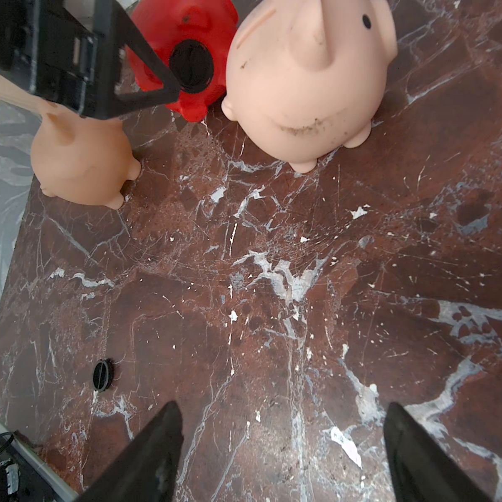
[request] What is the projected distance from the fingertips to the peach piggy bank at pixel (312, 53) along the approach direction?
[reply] 12.0 cm.
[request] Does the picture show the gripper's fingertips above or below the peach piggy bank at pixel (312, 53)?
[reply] Below.
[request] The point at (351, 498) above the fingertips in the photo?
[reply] No.
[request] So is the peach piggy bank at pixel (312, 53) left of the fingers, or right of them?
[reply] Right.
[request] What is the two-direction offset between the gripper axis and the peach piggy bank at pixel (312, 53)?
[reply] Right 1.6 cm / up 11.0 cm.
